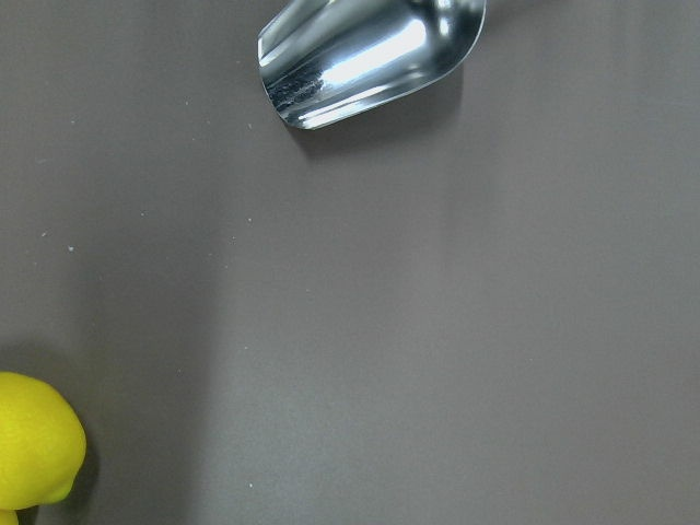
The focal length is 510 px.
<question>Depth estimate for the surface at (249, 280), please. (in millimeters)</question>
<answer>Close to 341 millimeters.</answer>
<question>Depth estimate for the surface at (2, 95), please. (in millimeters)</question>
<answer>Close to 327 millimeters.</answer>
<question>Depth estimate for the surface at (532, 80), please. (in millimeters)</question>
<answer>Close to 348 millimeters.</answer>
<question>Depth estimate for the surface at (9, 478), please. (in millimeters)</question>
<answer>Close to 276 millimeters.</answer>
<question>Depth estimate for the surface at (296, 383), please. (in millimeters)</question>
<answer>Close to 345 millimeters.</answer>
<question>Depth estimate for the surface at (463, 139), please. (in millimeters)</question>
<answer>Close to 346 millimeters.</answer>
